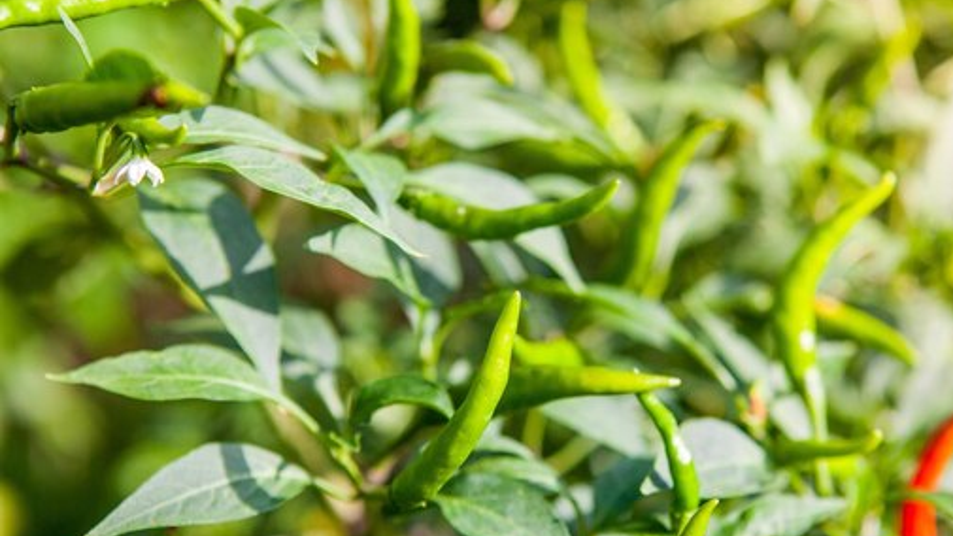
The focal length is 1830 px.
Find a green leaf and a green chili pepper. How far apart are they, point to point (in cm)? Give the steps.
Green leaf: pixel (289, 182), depth ≈ 40.5 cm
Green chili pepper: pixel (802, 301), depth ≈ 49.0 cm
Difference across the image ≈ 12.6 cm
Depth difference = 49.0 - 40.5 = 8.5 cm
Distance = √(difference across the image² + depth difference²) = √(12.6² + 8.5²) = 15.2 cm
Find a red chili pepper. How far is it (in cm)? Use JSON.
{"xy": [923, 510], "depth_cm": 50.6}
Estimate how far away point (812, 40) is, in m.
0.685
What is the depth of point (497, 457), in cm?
45.9
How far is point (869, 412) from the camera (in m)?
0.587
